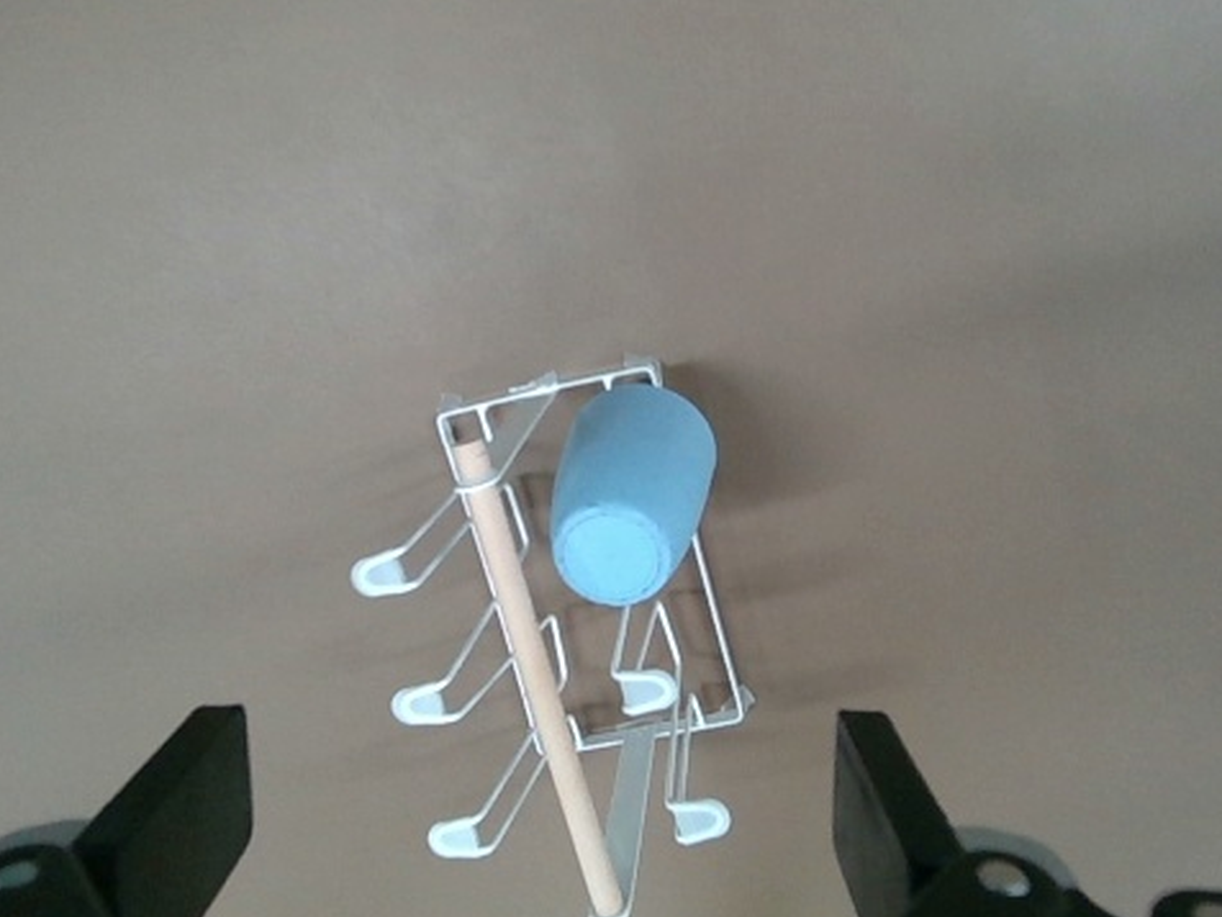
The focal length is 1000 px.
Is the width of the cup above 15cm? Nope
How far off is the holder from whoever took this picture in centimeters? 43.3
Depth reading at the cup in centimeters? 43.7
